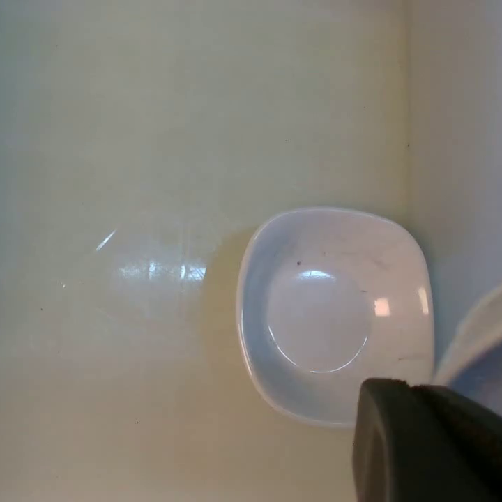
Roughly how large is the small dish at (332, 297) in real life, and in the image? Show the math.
Real size: about 13.3 cm
Opposite edges: (335, 208), (335, 426)
Size in the image = 426 - 208 = 218 px
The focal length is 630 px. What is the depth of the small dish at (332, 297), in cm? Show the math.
Depth = focal length * real size / size in the image = 630 * 13.3 / 218 = 38.4 cm
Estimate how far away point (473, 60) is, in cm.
36.9
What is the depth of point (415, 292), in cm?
38.8
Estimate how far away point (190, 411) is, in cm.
35.7
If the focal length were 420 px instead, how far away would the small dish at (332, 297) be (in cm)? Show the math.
Depth = focal length * real size / size in the image = 420 * 13.3 / 218 = 25.6 cm
